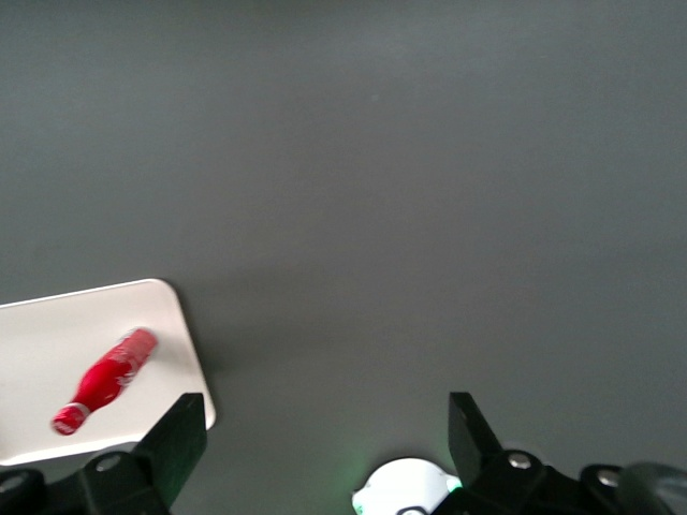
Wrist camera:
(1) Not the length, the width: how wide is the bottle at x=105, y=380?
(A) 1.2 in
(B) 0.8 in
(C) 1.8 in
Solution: C
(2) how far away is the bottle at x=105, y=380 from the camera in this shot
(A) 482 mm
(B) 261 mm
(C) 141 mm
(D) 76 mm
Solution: A
